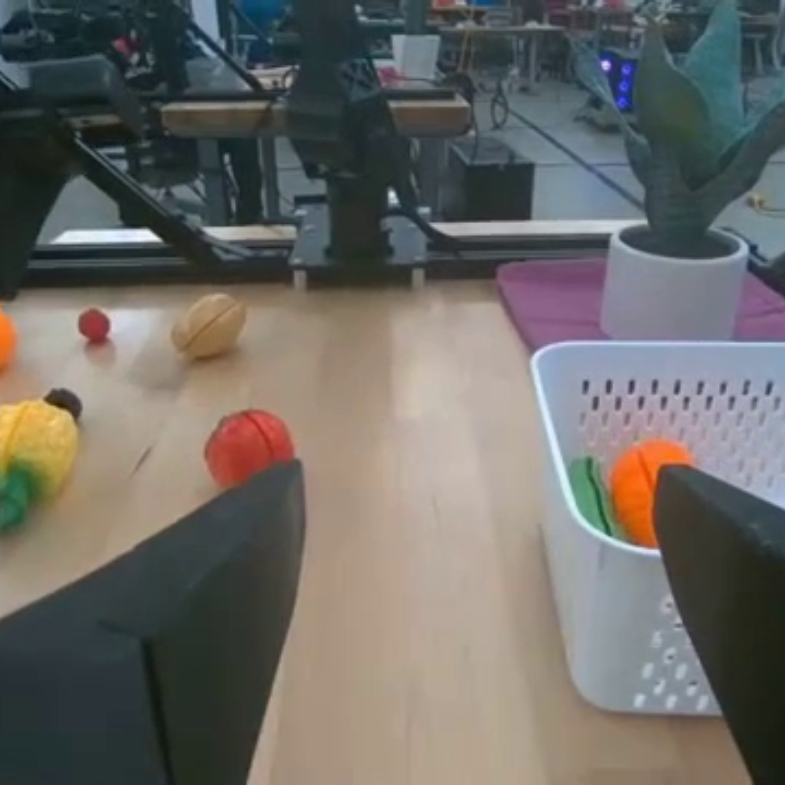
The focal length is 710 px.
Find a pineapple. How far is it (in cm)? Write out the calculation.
Location: (20, 456)
Opposite edges: (21, 404), (21, 522)
Size in pixels = 522 − 404 = 118 px
Physical size ≈ 6.2 cm
Distance = focal length × physical size / size in pixels = 710 × 6.2 / 118 = 37.3 cm
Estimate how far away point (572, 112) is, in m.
4.614
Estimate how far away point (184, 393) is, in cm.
47.8
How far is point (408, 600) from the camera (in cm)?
31.2
